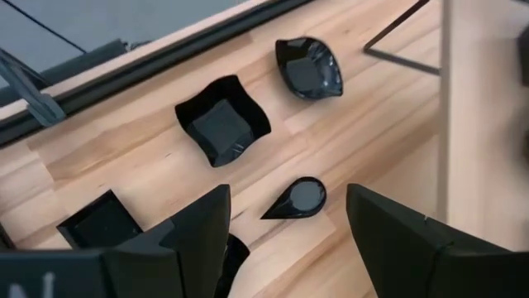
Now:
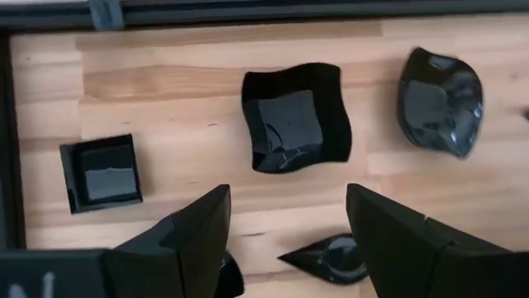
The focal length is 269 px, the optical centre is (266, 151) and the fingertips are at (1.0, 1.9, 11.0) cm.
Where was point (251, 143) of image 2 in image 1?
[203, 152]
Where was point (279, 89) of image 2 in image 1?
[204, 107]
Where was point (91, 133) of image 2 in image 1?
[75, 208]
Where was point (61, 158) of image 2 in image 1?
[63, 236]
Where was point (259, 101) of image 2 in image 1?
[193, 122]
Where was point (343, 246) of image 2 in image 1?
[299, 189]
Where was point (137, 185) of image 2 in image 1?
[136, 226]
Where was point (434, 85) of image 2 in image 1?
[302, 58]
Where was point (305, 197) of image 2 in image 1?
[259, 170]
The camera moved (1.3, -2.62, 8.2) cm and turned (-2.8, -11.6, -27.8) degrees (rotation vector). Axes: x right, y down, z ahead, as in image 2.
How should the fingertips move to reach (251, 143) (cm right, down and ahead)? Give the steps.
Same point in image 1: (203, 152)
Lens distortion: small
Corrected for the turn = (203, 152) rotated by (2.8, 11.6, 27.8) degrees = (266, 123)
Shift in y = 123 - 143 = -20 px
Pixels from centre = 123 - 151 = -28 px
Depth = (focal length * move down - pixels from centre * move ahead) / shift = (269 * (-2.62) - (-28) * 8.2) / (-20) = (-704.78 - (-229.6)) / (-20) = -475.18 / (-20) = 23.8 cm
Right of the camera = (x - centre x) * depth / focal length = (251 - 266) * 23.8 / 269 = -1.3 cm
Down from the camera = (y - centre y) * depth / focal length = (143 - 151) * 23.8 / 269 = -0.7 cm
From the fingertips = (right, down, depth) - fingertips = (-1.3, -0.7, 23.8) - (1.0, 1.9, 11.0) = (-2.3, -2.6, 12.8) cm
Between the fingers? no
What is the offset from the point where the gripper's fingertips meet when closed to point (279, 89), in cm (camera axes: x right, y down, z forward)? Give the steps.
Same point in image 1: (204, 107)
Lens distortion: small
Corrected for the turn = (204, 107) rotated by (2.8, 11.6, 27.8) degrees = (287, 84)
Shift in x = 287 - 279 = 8 px, too small to triangulate
Estimated depth ≈ 24.0 cm
Right of the camera = (x - centre x) * depth / focal length = (279 - 266) * 24.0 / 269 = 1.2 cm
Down from the camera = (y - centre y) * depth / focal length = (89 - 151) * 24.0 / 269 = -5.5 cm
From the fingertips = (right, down, depth) - fingertips = (1.2, -5.5, 24.0) - (1.0, 1.9, 11.0) = (0.2, -7.4, 13.0) cm
Between the fingers? no
